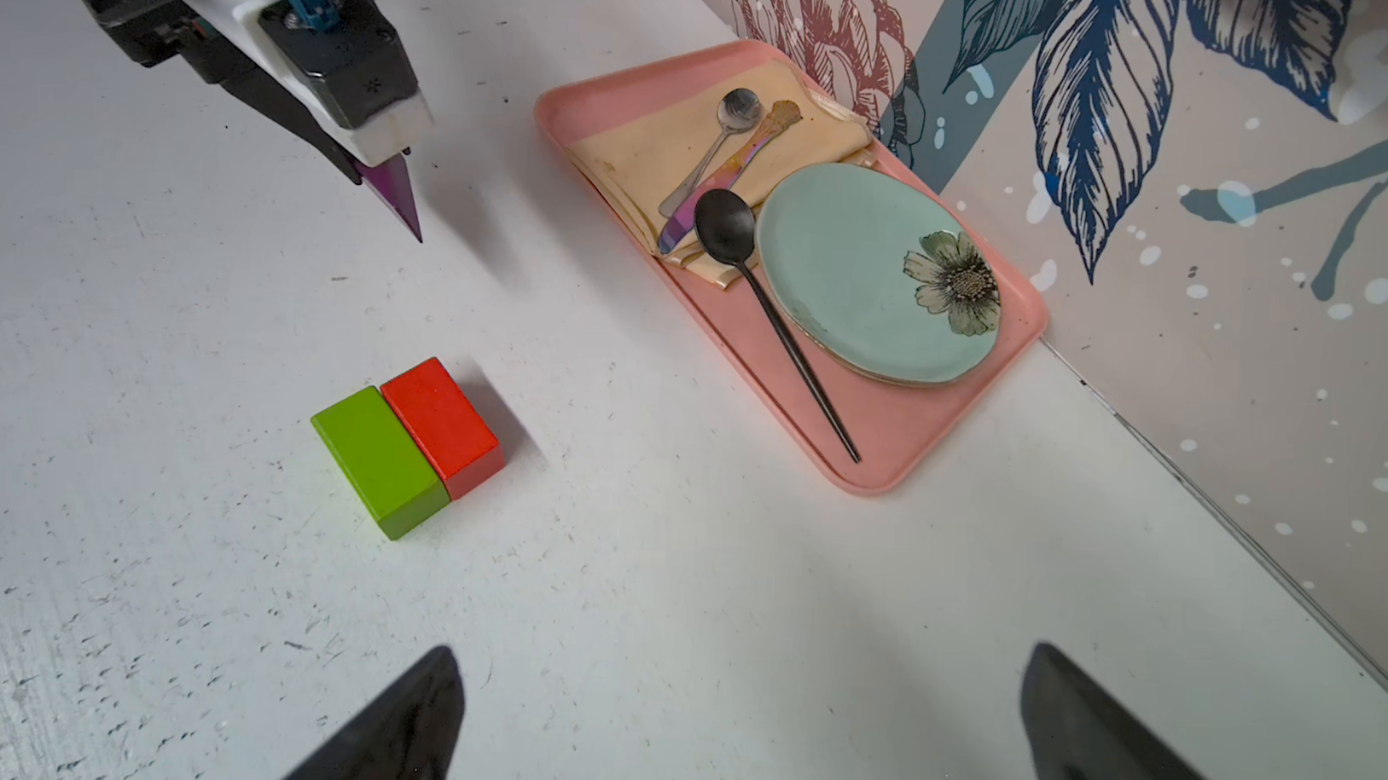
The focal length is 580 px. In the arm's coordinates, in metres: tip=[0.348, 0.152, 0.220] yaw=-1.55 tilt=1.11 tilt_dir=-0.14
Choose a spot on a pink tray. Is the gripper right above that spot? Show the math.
Pink tray: at (899, 422)
Where the gripper would land: (608, 745)
Offset right in the image ≈ 0.168 m
Offset up in the image ≈ 0.174 m
Image right, in the arm's axes = (cos(yaw), sin(yaw)) = (cos(-1.55), sin(-1.55)) = (0.021, -1.000)
Image up, in the arm's axes = (-sin(yaw), cos(yaw)) = (1.000, 0.021)
Move = offset right × image right + offset up × image up = 0.168 × (0.021, -1.000) + 0.174 × (1.000, 0.021) = (0.178, -0.164) m
Goal = tip + move = (0.348, 0.152) + (0.178, -0.164) = (0.526, -0.012) m
Distance to move = √(0.178² + (-0.164)²) = 0.242 m
Lined up (within 0.02 m)? 0.242 ≥ 0.02, so no
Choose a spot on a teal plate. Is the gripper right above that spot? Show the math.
Teal plate: at (877, 269)
Where the gripper would land: (608, 745)
Offset right in the image ≈ 0.163 m
Offset up in the image ≈ 0.293 m
Image right, in the arm's axes = (cos(yaw), sin(yaw)) = (cos(-1.55), sin(-1.55)) = (0.021, -1.000)
Image up, in the arm's axes = (-sin(yaw), cos(yaw)) = (1.000, 0.021)
Move = offset right × image right + offset up × image up = 0.163 × (0.021, -1.000) + 0.293 × (1.000, 0.021) = (0.296, -0.157) m
Goal = tip + move = (0.348, 0.152) + (0.296, -0.157) = (0.644, -0.005) m
Distance to move = √(0.296² + (-0.157)²) = 0.335 m
Lined up (within 0.02 m)? 0.335 ≥ 0.02, so no
